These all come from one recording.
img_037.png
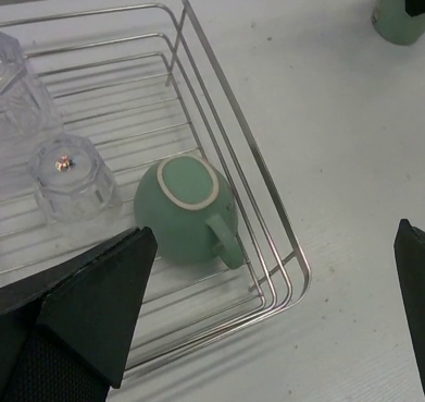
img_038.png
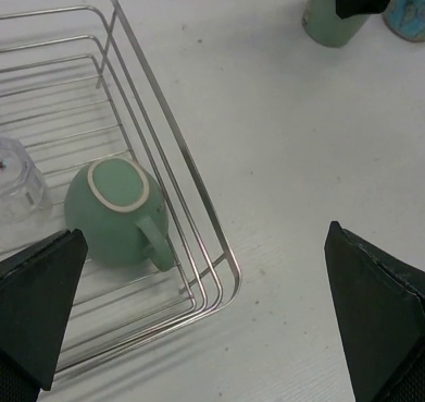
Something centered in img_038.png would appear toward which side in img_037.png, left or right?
Right
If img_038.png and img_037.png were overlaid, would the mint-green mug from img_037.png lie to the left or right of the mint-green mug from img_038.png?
Right
